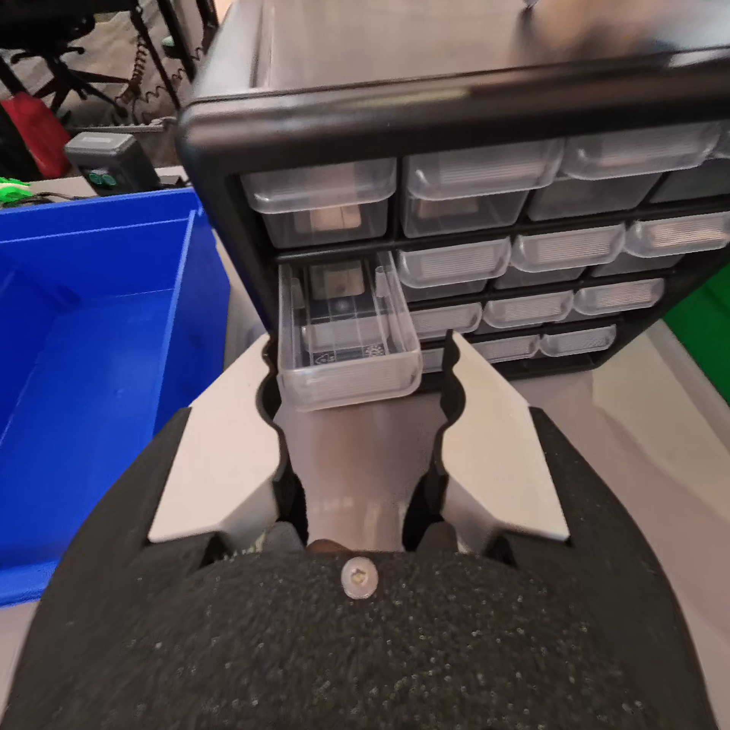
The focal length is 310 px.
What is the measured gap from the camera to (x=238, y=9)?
147 millimetres

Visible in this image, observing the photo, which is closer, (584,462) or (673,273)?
(584,462)

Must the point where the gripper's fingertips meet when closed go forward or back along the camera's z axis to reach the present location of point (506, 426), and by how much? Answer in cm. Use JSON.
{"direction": "back", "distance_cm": 6.9}

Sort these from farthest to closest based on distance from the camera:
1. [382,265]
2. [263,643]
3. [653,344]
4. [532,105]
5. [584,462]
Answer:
1. [653,344]
2. [382,265]
3. [532,105]
4. [584,462]
5. [263,643]

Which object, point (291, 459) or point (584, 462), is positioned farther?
point (291, 459)

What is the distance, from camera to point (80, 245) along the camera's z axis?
0.974 ft

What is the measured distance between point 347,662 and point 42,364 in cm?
41.2

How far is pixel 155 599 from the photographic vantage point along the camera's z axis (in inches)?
1.97

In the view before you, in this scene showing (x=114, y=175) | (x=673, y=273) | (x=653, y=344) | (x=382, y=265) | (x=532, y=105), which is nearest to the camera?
(x=532, y=105)

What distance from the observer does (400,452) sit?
9.88 inches

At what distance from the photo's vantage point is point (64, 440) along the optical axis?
26.2cm

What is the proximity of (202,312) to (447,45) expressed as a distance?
226mm

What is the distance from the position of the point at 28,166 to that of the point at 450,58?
4.152 feet

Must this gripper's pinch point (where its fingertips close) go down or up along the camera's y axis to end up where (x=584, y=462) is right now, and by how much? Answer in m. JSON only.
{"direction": "down", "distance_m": 0.038}

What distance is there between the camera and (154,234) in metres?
0.298

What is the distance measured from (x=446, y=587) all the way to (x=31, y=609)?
0.310 metres

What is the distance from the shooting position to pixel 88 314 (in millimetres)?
334

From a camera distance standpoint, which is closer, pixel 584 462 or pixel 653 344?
pixel 584 462

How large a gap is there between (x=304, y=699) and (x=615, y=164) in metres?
0.169

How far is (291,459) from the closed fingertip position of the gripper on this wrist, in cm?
14.7

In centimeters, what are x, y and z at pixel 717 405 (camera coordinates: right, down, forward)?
(30.1, 3.5, 26.2)

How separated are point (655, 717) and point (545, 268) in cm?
15.9

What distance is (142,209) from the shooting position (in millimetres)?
281

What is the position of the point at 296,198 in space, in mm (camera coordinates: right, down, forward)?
(-24, -59, 109)

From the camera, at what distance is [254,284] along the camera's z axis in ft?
0.452

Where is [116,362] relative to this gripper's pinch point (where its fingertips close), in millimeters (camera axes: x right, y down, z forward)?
(-245, 12, 150)

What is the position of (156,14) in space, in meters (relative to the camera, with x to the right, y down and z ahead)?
(-2.185, -3.668, 3.203)
